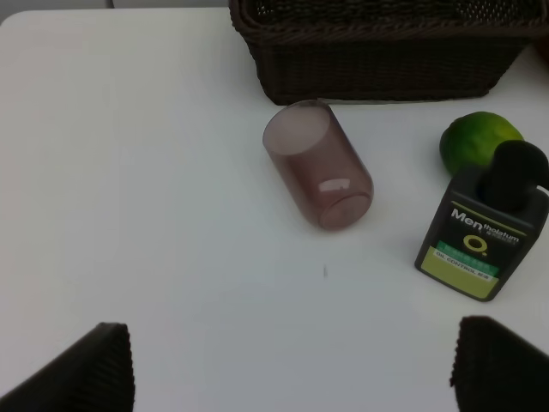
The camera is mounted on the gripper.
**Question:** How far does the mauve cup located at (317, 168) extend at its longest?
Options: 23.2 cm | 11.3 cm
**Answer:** 11.3 cm

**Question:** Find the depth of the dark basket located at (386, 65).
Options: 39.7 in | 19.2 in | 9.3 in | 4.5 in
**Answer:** 19.2 in

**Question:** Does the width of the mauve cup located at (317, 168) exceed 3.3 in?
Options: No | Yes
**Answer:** No

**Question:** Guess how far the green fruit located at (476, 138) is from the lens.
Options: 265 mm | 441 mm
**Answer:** 441 mm

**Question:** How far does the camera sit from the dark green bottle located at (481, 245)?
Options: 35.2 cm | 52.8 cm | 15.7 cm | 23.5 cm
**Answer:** 35.2 cm

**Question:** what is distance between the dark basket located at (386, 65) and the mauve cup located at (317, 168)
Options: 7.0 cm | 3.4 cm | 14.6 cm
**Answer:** 14.6 cm

